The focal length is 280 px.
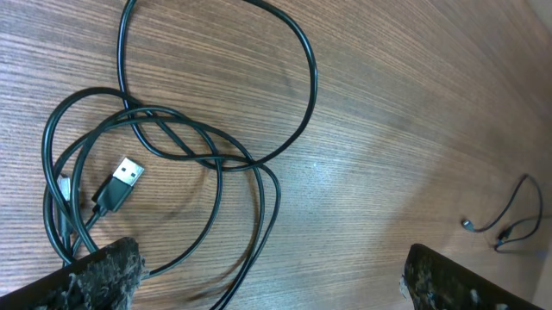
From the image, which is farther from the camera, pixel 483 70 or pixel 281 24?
pixel 483 70

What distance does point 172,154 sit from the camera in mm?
175

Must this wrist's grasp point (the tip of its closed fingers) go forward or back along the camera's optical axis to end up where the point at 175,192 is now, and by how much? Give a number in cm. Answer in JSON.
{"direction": "forward", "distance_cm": 8.7}

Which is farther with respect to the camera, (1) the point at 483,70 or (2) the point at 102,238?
(1) the point at 483,70

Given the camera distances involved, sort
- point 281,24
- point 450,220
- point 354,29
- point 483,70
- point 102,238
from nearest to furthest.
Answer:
point 102,238 < point 281,24 < point 354,29 < point 483,70 < point 450,220

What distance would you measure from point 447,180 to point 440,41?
0.583 ft

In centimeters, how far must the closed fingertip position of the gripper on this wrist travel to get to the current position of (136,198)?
11.3

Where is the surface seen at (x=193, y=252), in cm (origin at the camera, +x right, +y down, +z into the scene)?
(-5.8, 6.8, 19.6)

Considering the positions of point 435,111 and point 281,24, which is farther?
point 435,111

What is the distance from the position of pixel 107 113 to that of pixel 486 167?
49.9 centimetres

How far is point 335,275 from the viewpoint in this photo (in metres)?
0.283

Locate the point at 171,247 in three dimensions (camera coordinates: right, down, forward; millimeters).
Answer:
(-71, 62, 187)

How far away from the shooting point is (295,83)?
8.49 inches

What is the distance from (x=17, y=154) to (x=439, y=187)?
0.410 m

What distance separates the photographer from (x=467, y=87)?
0.354 meters

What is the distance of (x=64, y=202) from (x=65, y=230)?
0.065ft

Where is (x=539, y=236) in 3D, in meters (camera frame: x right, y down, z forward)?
(0.614, 0.188, 0.647)

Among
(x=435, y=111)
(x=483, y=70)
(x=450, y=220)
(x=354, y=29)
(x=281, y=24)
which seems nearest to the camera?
(x=281, y=24)

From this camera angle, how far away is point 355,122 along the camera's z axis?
25.9 centimetres

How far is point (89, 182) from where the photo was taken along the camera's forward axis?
0.509ft

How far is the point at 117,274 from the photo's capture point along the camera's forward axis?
0.270 ft

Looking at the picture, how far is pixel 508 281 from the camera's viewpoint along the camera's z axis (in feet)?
1.924

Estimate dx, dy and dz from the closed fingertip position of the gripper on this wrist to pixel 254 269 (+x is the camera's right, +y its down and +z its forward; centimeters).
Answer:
(-1.7, 5.8, 13.2)

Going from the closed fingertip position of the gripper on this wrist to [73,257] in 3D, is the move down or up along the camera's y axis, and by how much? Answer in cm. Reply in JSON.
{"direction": "down", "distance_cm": 2.2}

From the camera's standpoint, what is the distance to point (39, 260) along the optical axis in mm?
149

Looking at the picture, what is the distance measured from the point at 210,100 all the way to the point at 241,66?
0.032 metres
